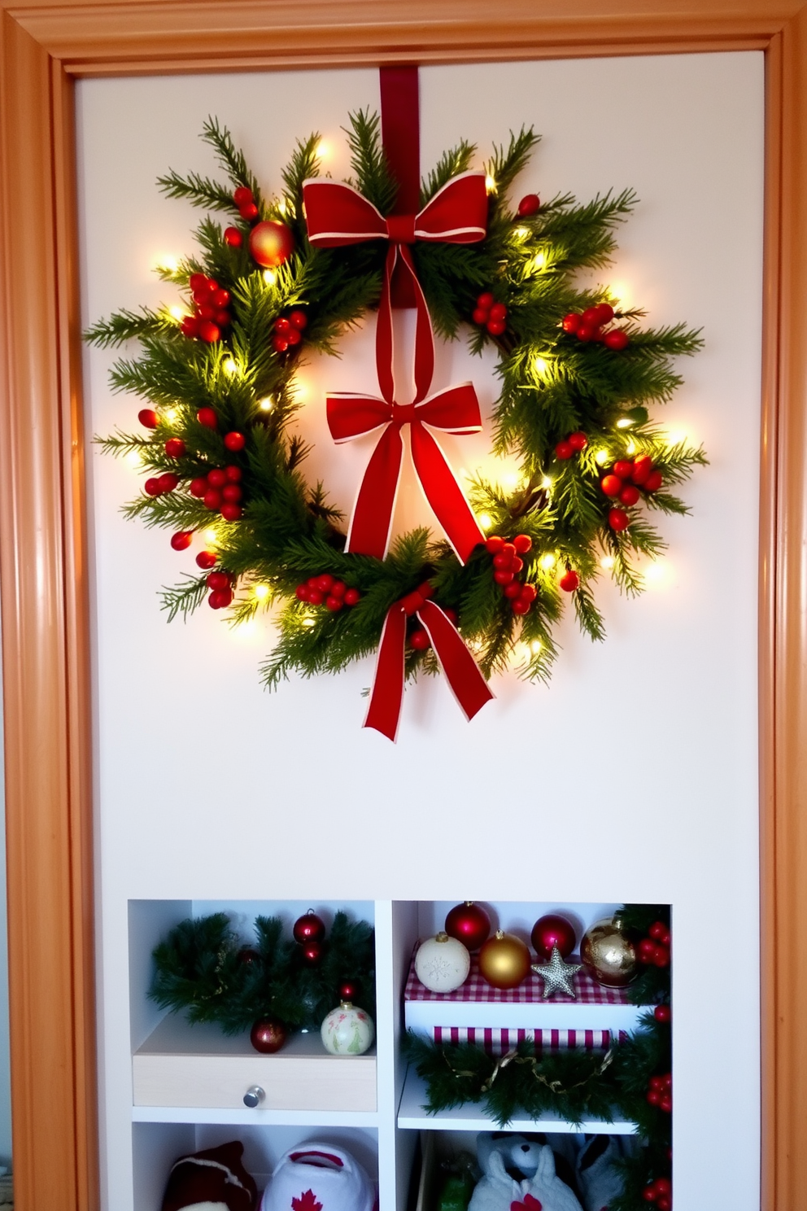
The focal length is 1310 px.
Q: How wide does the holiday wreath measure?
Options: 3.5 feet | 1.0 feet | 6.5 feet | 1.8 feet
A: 1.8 feet
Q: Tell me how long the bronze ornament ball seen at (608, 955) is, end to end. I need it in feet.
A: 0.2 feet
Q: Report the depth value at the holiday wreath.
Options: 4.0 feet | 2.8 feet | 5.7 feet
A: 4.0 feet
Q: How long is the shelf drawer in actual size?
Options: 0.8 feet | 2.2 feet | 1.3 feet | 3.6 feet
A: 0.8 feet
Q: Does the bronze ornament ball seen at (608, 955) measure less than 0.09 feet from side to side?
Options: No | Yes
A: No
